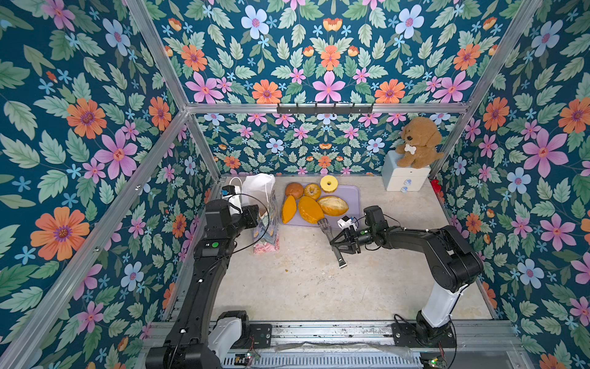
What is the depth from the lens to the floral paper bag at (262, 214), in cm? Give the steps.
Edge pixels: (258, 174), (266, 254)
Real size: about 33.5 cm
Size in pixels = sqrt((266 - 258)^2 + (254 - 174)^2) = 80 px
Focal length: about 230 px
Depth = focal length * real size / size in pixels = 230 * 33.5 / 80 = 96.3 cm
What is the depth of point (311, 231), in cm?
101.4
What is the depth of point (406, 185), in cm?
110.5
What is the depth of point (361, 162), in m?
1.212
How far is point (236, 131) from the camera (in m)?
1.057
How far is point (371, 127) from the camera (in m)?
1.052
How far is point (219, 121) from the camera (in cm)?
101.4
